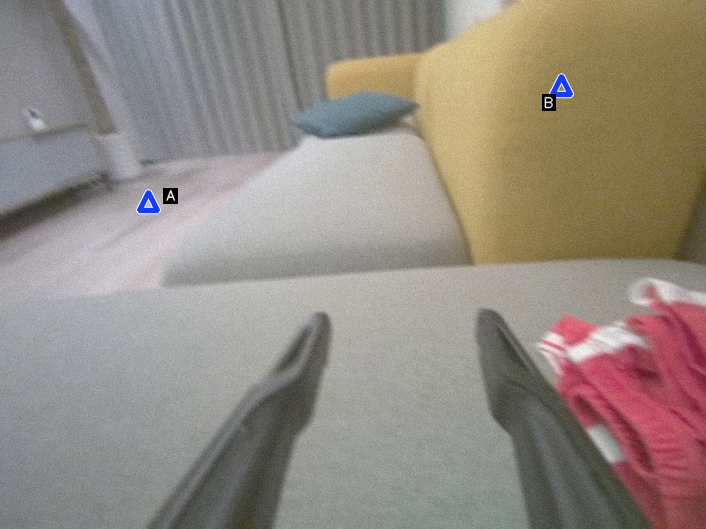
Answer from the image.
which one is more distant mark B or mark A mark A
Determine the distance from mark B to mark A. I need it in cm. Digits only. 260.4
